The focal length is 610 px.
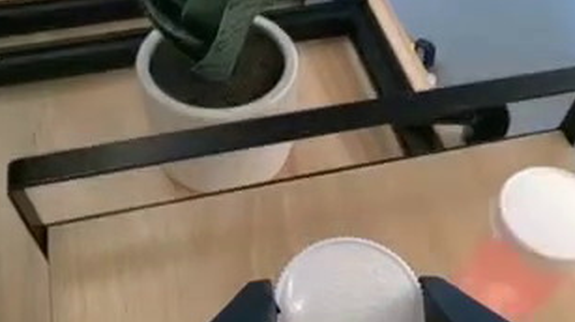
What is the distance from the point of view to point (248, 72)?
36.1cm

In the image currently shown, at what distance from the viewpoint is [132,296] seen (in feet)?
0.623

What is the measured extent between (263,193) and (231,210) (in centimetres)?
1.3

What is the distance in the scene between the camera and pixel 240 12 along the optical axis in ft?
0.983

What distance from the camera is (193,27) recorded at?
0.309 m

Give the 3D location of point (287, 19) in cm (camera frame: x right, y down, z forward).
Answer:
(0.0, -10.8, 47.5)

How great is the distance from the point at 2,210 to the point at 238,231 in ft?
0.767

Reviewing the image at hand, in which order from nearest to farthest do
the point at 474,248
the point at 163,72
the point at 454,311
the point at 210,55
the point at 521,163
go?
1. the point at 454,311
2. the point at 474,248
3. the point at 521,163
4. the point at 210,55
5. the point at 163,72

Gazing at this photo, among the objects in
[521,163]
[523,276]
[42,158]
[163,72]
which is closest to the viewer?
[523,276]

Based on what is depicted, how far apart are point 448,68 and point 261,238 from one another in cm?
162.1

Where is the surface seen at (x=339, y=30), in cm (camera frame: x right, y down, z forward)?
(4.2, -10.2, 48.7)

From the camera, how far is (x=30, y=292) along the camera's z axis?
344 mm

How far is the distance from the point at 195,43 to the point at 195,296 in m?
0.164

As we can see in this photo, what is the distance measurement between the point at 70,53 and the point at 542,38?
1.695 metres

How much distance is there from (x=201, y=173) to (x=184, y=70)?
0.201 feet

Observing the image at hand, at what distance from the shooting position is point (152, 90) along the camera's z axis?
1.132 feet

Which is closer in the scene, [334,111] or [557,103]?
[334,111]

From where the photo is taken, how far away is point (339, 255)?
106 millimetres

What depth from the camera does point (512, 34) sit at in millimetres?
1836

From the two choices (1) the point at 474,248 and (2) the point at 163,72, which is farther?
(2) the point at 163,72

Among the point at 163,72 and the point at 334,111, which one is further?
the point at 163,72

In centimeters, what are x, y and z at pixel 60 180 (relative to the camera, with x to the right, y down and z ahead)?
(-6.7, 0.6, 18.1)

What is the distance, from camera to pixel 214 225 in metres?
0.209
